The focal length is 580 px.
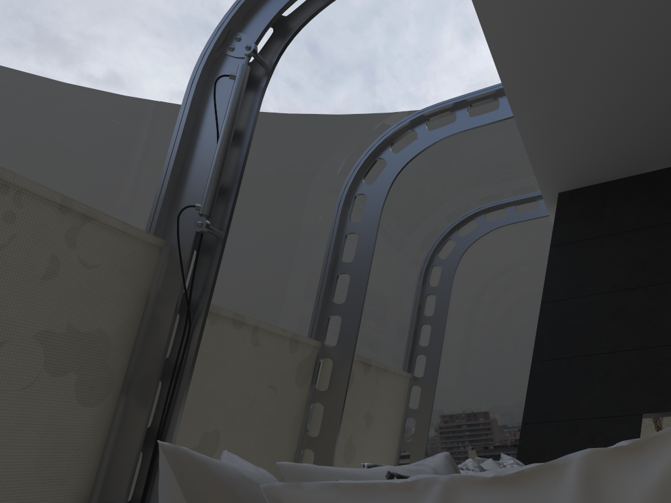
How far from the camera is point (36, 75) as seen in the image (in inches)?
82.1

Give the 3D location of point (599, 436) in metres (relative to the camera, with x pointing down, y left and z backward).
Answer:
(1.28, -1.83, -4.03)

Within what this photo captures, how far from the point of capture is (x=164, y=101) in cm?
263

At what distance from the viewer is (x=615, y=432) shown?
400cm

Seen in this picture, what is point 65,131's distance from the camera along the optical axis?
2.20 m

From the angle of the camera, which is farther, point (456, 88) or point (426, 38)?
point (456, 88)

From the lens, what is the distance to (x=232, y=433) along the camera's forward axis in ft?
10.3

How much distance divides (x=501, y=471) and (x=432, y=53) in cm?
321

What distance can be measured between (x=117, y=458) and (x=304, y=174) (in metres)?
2.02

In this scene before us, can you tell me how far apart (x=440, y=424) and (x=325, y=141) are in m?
2.95

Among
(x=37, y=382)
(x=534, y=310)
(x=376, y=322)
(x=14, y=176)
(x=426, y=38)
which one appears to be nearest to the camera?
(x=14, y=176)

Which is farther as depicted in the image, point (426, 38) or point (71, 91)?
point (426, 38)

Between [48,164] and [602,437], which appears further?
[602,437]

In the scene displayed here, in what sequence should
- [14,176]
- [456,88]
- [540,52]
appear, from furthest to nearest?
[456,88]
[540,52]
[14,176]

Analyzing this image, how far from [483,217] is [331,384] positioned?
2673 millimetres

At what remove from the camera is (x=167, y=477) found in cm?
84

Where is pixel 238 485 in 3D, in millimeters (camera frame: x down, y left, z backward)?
(363, 151, -901)

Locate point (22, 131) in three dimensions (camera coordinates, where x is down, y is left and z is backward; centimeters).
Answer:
(-42, 111, -206)

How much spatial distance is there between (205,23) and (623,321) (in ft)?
11.3

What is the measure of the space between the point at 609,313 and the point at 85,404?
3.56m

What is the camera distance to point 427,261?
5.76 meters

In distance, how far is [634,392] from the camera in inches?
158

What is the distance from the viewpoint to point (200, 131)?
2735mm
